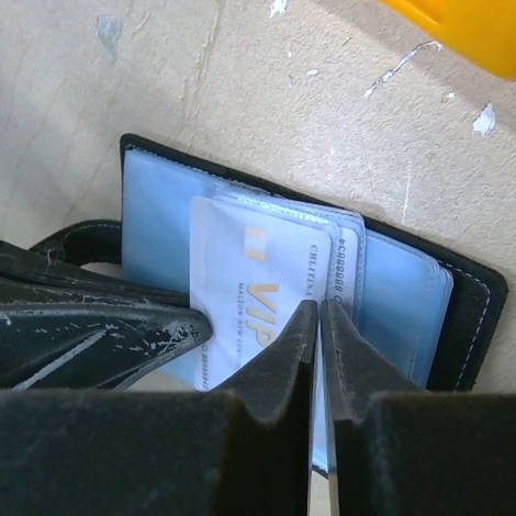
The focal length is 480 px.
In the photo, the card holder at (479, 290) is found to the right of the gripper.
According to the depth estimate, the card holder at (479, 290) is 12.8 centimetres from the camera.
